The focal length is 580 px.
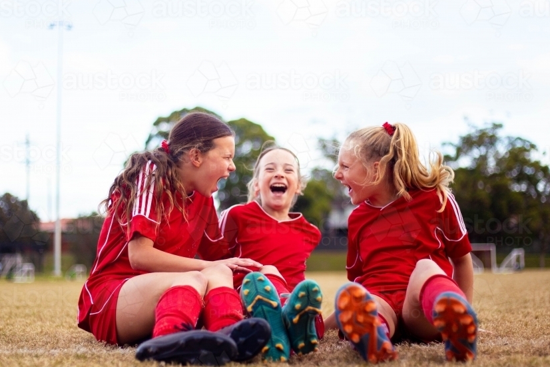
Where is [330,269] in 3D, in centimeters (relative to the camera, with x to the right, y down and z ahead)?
(264, 409, 2754)

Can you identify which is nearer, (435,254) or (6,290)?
(435,254)

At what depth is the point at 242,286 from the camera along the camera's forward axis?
2.15 metres

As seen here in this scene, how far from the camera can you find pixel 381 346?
1.84m

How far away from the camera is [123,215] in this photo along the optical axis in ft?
8.28

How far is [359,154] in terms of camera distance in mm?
2832

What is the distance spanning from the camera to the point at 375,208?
284cm

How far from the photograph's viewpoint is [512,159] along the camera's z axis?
14122mm

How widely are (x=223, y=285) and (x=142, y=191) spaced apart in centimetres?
58

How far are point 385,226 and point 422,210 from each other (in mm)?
185

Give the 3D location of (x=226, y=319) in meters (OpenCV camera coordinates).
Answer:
(-0.18, 0.50, 2.11)

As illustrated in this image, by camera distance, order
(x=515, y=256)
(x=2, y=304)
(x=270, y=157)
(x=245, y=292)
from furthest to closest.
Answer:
(x=515, y=256), (x=2, y=304), (x=270, y=157), (x=245, y=292)

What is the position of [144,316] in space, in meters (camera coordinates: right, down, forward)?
(-0.52, 0.53, 2.30)

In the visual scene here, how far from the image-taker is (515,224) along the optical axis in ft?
51.3

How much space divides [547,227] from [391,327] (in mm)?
12306

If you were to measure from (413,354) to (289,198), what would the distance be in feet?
5.91

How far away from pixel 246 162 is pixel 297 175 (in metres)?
23.9

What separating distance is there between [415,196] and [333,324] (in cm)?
79

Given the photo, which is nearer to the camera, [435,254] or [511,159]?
[435,254]

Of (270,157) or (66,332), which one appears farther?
(270,157)

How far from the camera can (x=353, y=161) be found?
2.83 m

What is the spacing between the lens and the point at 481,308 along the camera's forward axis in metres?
4.59

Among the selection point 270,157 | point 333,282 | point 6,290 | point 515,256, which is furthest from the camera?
point 515,256
